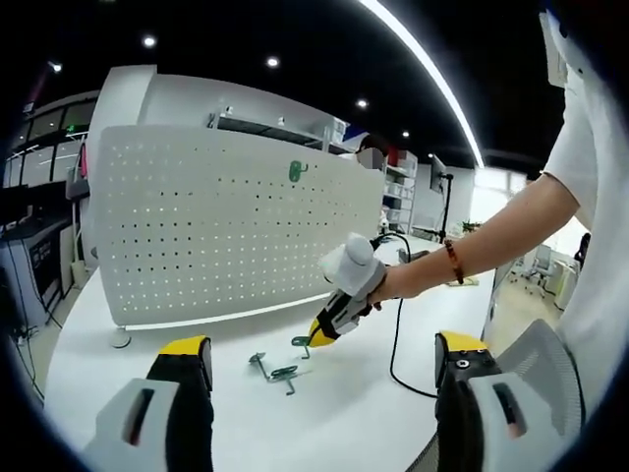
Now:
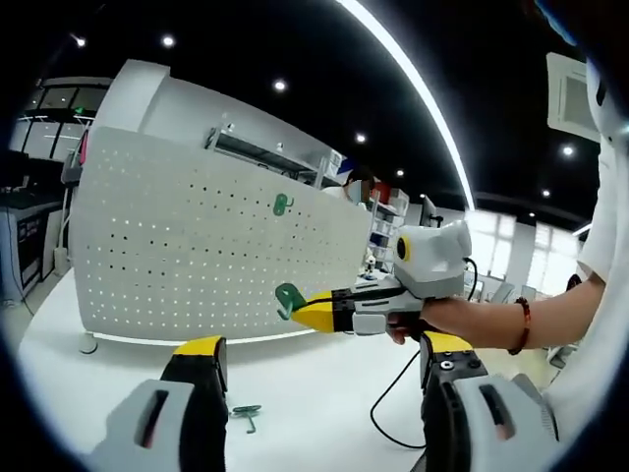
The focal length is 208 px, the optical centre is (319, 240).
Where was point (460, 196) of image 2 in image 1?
[468, 154]
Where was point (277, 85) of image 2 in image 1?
[270, 61]
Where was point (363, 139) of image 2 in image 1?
[365, 105]
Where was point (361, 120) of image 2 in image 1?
[361, 87]
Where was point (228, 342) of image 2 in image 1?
[258, 312]
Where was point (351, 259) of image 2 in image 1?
[367, 222]
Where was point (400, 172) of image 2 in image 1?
[405, 133]
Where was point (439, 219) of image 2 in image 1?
[450, 177]
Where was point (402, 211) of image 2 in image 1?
[412, 173]
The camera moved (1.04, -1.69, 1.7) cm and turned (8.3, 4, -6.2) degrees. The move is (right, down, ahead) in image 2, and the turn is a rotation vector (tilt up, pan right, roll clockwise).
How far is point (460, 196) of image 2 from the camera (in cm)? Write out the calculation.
In image 1: (468, 154)
Lens distortion: too large to triangulate
Depth by eye ≈ 469.7 cm
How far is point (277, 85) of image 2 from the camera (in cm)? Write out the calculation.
In image 1: (270, 61)
Lens distortion: too large to triangulate
Depth by eye ≈ 200.0 cm
